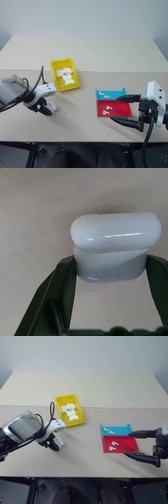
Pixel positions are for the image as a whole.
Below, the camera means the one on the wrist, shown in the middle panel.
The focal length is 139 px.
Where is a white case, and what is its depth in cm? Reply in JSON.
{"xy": [115, 250], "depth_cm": 8.1}
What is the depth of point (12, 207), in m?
0.092
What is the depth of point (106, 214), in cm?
8.1
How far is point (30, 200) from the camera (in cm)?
9.2
